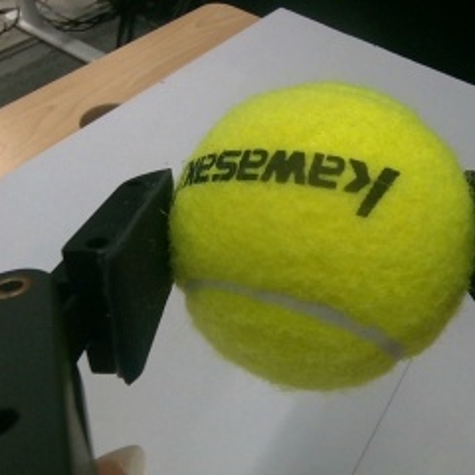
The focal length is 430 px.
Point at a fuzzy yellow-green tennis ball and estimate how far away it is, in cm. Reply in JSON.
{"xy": [323, 232], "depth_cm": 7.8}
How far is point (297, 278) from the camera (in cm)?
7.9
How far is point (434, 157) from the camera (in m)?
0.087
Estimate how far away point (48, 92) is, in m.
0.404
